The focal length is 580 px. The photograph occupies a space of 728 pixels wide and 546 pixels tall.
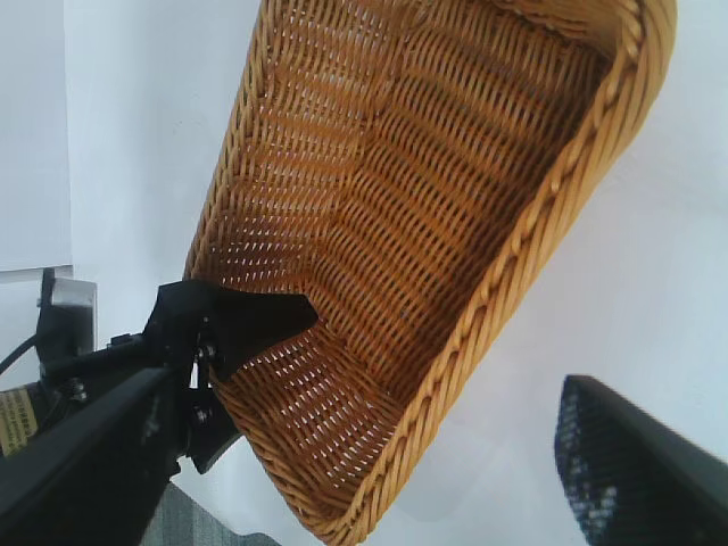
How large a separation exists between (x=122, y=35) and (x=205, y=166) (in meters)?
0.178

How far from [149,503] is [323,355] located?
26.8 centimetres

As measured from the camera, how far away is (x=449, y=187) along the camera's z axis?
1.062 ft

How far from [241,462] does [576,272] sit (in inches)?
13.56

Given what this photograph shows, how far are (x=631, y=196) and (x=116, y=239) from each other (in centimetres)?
51.3

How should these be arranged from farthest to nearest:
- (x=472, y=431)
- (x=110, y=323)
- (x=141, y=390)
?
(x=110, y=323) > (x=472, y=431) > (x=141, y=390)

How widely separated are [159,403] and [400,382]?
0.835ft

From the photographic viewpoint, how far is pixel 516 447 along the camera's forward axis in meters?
0.309

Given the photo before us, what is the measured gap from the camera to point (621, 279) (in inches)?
10.40

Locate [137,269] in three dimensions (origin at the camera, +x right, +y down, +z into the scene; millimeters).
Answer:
(-242, 11, 578)

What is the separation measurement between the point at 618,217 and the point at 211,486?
437mm

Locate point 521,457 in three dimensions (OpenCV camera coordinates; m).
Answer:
(0.073, 0.104, 0.308)

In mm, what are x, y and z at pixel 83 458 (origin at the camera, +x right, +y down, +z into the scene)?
(-43, 29, 84)

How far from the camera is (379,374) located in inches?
14.40

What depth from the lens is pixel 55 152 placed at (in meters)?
0.661

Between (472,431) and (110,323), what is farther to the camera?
(110,323)

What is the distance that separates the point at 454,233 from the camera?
0.324 m

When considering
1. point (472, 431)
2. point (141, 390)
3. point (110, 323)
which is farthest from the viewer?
point (110, 323)

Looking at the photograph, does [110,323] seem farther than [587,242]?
Yes

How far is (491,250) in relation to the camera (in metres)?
0.308

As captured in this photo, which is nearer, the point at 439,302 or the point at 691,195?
the point at 691,195

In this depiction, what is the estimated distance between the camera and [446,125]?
32.3 centimetres

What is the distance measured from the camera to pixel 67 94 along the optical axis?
64.3 cm
